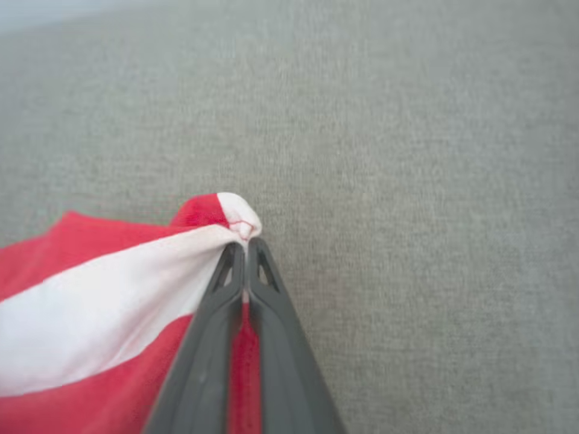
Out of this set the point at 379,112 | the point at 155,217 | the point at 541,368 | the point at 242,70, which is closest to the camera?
the point at 541,368

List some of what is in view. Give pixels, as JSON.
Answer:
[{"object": "garment", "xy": [50, 301]}]

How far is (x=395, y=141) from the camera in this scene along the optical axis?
15.8 cm

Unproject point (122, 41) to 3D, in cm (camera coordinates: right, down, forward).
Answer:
(-12.7, -13.4, 21.8)

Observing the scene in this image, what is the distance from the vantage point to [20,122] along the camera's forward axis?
0.183 metres

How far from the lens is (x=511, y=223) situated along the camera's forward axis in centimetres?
13.7

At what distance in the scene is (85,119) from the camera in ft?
0.589

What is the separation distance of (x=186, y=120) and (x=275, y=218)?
8.5cm

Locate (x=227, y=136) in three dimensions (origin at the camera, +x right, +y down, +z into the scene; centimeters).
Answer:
(-3.5, -4.5, 16.5)

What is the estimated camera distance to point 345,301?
0.127 m

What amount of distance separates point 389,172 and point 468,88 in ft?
0.229

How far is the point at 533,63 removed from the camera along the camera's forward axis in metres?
0.178

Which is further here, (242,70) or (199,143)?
(242,70)

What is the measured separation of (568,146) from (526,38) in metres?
0.079

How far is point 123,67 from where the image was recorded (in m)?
0.201

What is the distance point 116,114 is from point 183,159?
2.48 inches

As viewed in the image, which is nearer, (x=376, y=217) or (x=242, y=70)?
(x=376, y=217)

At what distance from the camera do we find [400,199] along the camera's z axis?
14.4 centimetres
